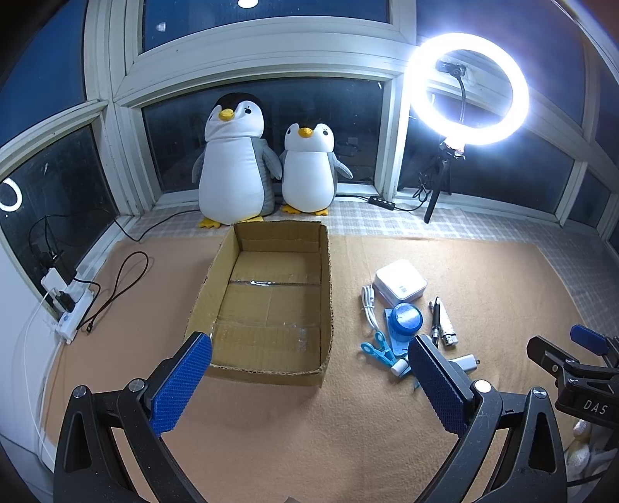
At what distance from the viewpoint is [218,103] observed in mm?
404

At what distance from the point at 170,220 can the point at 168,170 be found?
0.566ft

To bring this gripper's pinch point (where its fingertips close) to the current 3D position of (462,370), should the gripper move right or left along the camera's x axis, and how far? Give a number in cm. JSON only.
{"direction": "right", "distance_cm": 5.7}

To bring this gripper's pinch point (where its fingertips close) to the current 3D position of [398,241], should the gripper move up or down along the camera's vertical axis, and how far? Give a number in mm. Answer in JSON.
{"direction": "up", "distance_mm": 83}

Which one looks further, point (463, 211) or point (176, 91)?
point (463, 211)

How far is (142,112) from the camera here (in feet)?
1.441

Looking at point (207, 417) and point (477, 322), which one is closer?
point (207, 417)

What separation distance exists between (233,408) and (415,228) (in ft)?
1.660

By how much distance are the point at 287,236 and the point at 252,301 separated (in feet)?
0.448

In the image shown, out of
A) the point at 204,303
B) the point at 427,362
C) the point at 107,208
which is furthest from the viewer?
the point at 107,208

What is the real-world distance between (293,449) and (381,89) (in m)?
0.691

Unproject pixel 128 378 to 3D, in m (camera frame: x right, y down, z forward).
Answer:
(-0.274, 0.171, 0.252)

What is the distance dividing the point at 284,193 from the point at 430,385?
50.4 centimetres

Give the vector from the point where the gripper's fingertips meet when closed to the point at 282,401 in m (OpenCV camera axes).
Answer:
(-0.034, 0.131, 0.124)

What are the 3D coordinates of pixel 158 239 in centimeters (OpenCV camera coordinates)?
(-36.6, -6.1, 49.2)

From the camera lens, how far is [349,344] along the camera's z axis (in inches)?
12.36

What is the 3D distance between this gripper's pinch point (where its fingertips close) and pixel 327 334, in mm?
155

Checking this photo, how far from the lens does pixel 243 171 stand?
1.492ft

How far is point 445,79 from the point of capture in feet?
1.149

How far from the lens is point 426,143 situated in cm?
50.8

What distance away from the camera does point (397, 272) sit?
380 mm

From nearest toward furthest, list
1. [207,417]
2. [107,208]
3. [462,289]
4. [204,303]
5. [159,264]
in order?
1. [207,417]
2. [204,303]
3. [462,289]
4. [159,264]
5. [107,208]

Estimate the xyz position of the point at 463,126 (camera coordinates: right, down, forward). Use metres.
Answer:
(0.328, -0.296, 0.372)

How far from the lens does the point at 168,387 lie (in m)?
0.066

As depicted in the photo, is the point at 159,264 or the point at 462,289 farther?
the point at 159,264

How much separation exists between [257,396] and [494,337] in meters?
0.377

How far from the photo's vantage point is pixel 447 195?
0.618 m
